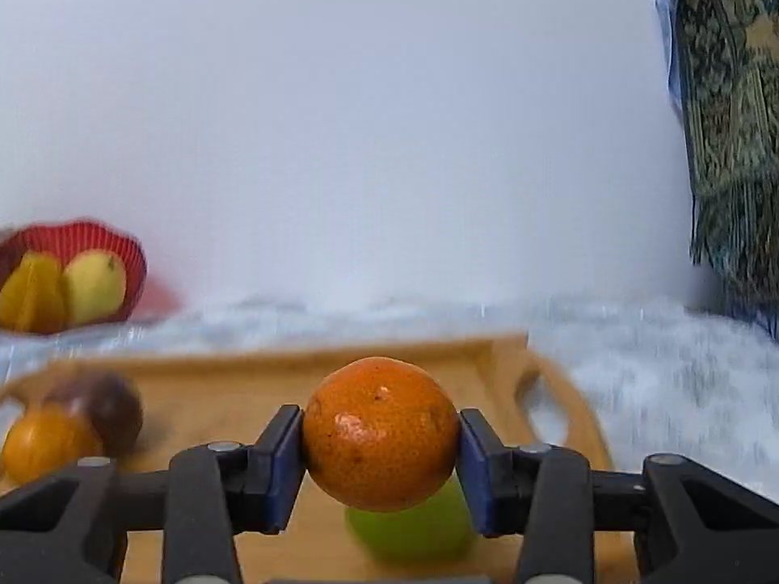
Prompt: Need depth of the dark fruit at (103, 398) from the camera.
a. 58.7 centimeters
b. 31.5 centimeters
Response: b. 31.5 centimeters

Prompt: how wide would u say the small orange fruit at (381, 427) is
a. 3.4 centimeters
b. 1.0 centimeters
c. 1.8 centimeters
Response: a. 3.4 centimeters

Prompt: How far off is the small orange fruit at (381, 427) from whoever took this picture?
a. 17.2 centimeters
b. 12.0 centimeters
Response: b. 12.0 centimeters

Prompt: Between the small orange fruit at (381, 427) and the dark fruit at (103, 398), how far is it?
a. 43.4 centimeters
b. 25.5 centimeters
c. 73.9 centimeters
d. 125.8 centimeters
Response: b. 25.5 centimeters

